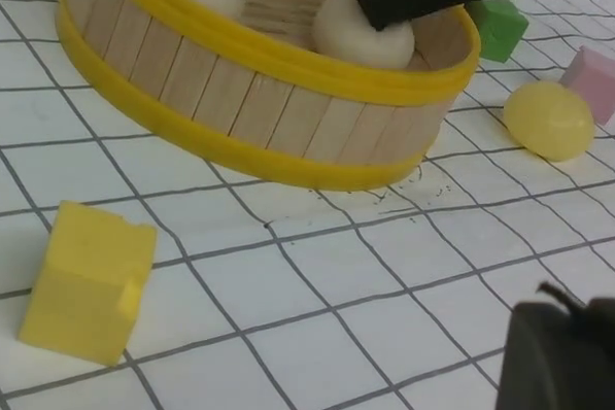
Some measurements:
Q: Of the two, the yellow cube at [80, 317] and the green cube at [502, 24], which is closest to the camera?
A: The yellow cube
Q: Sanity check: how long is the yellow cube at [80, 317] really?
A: About 4.8 centimetres
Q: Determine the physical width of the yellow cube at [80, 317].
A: About 3.3 centimetres
